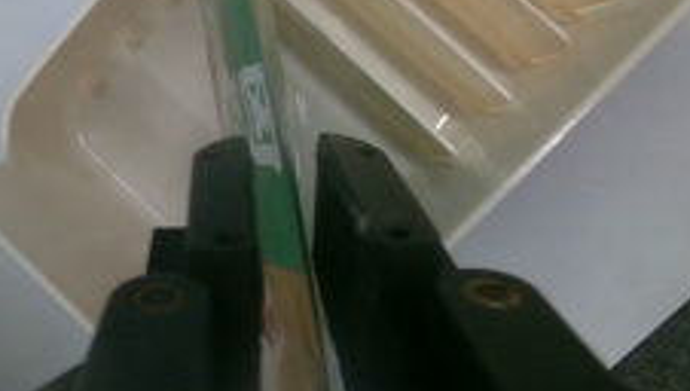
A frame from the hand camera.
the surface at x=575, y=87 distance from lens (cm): 21.5
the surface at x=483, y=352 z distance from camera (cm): 6.6
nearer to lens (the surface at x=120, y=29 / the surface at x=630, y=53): surface at x=630, y=53
